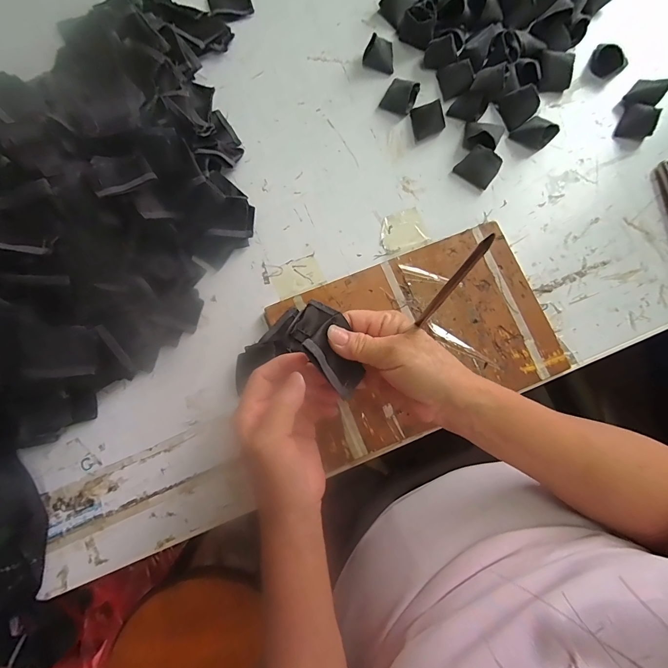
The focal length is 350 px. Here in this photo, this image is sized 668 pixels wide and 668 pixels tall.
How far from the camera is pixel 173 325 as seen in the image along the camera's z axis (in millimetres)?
376

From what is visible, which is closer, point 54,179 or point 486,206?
point 54,179

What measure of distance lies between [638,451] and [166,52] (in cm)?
59.4

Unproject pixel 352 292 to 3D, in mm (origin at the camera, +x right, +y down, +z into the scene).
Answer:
(20, -45, 381)

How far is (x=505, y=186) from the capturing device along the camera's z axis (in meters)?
0.419

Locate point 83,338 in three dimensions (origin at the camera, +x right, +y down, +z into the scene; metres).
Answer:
(-0.229, 0.004, 0.323)

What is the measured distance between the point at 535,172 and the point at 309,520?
44.6 cm

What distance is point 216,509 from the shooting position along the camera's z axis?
0.360 metres

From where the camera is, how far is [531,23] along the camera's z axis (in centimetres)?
45.0

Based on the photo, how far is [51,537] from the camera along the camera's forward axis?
1.135 feet

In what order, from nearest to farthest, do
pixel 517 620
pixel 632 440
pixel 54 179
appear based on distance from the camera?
pixel 517 620 < pixel 632 440 < pixel 54 179

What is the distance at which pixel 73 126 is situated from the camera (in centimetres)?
33.4

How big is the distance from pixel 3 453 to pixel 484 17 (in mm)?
709

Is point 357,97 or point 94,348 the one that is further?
point 357,97

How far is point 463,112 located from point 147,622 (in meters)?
0.803

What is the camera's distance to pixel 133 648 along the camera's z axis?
0.499 meters

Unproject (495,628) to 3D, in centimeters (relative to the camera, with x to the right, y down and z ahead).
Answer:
(9.6, 17.6, 21.2)

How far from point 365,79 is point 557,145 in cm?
25.0

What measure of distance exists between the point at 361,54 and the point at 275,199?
226 mm

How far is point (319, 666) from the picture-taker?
0.809ft

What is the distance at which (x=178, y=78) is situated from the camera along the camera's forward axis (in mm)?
406

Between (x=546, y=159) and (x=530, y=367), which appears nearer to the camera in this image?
(x=530, y=367)

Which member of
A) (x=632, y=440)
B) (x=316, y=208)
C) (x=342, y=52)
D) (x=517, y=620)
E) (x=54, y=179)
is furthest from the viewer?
(x=342, y=52)
